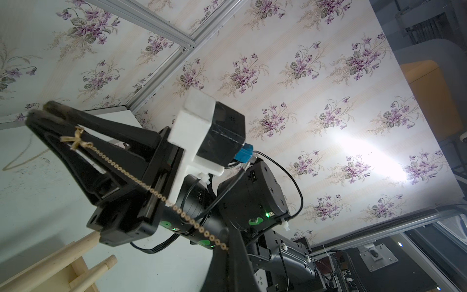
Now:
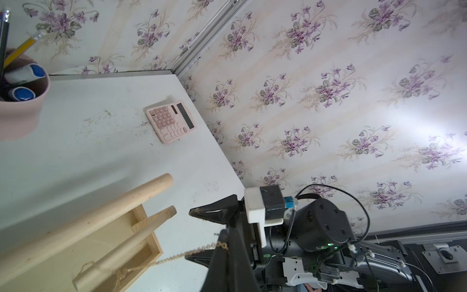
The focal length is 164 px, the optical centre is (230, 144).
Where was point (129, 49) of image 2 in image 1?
[75, 93]
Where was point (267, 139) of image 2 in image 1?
hidden
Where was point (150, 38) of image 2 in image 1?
[99, 82]
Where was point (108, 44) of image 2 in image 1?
[49, 91]
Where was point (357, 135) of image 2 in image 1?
[296, 159]
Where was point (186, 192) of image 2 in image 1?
hidden
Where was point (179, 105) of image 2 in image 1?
hidden
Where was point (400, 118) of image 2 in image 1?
[325, 144]
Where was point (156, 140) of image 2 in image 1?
hidden
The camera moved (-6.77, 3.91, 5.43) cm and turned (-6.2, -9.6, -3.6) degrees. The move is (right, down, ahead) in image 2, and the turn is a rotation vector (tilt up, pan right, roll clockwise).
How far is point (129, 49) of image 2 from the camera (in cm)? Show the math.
In image 1: (75, 93)
Lens distortion: small, but non-square pixels can throw off triangulation
Depth: about 48.4 cm
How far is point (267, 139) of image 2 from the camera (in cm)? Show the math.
In image 1: hidden, so can't triangulate
Depth: about 73.7 cm
